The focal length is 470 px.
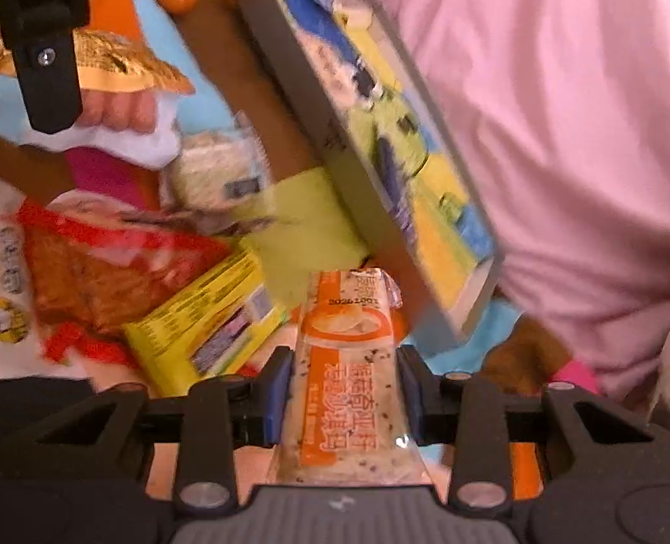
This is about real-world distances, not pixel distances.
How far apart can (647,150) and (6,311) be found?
2.143ft

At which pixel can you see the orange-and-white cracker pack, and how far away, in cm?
(348, 393), 11.5 cm

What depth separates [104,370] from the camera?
0.589ft

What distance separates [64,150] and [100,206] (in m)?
0.035

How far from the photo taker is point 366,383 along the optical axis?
11.7cm

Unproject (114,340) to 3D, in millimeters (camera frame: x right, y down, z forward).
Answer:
(-96, 31, 189)

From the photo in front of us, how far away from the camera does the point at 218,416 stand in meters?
0.080

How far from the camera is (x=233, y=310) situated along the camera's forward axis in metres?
0.240

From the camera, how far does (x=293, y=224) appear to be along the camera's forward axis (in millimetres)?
304

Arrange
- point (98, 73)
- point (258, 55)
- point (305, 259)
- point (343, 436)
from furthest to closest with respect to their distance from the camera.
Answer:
1. point (258, 55)
2. point (305, 259)
3. point (98, 73)
4. point (343, 436)

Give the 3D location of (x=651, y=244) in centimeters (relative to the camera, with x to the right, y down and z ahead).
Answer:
(40.8, -3.0, 51.1)

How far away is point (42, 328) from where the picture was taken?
153 millimetres

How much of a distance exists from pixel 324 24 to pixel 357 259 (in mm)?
260

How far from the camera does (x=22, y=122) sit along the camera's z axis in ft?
0.604

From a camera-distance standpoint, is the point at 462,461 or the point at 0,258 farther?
the point at 0,258

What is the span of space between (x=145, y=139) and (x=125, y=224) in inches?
2.01

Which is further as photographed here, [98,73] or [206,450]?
[98,73]

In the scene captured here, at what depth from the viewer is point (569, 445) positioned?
67 millimetres
